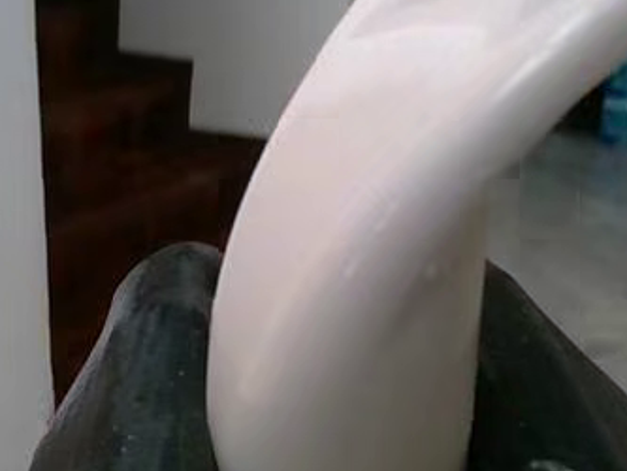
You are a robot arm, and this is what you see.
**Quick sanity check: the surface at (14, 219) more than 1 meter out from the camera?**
no

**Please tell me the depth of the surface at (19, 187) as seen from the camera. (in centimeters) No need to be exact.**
I'd estimate 84 centimeters.

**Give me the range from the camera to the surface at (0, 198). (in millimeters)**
819 millimeters from the camera.

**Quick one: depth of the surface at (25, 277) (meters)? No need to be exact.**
It's about 0.87 meters away.

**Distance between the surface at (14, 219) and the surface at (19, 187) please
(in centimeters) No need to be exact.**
Roughly 4 centimeters in a straight line.

